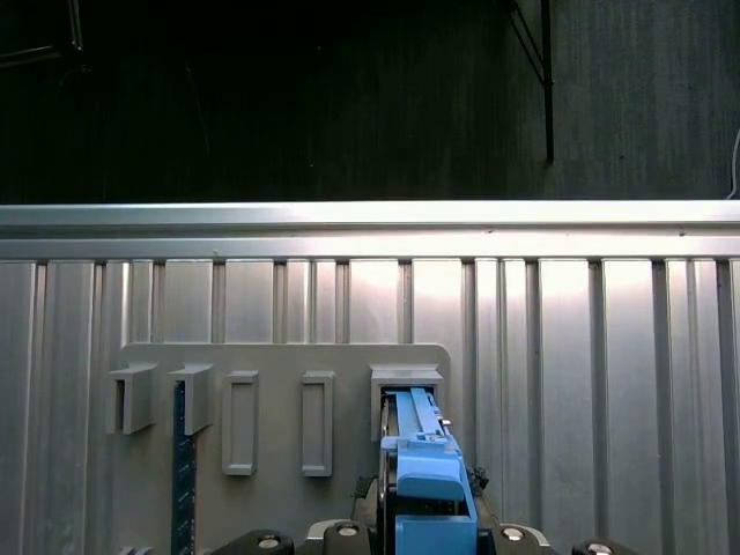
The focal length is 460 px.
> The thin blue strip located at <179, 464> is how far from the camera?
256 mm
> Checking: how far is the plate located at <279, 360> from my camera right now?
277 mm
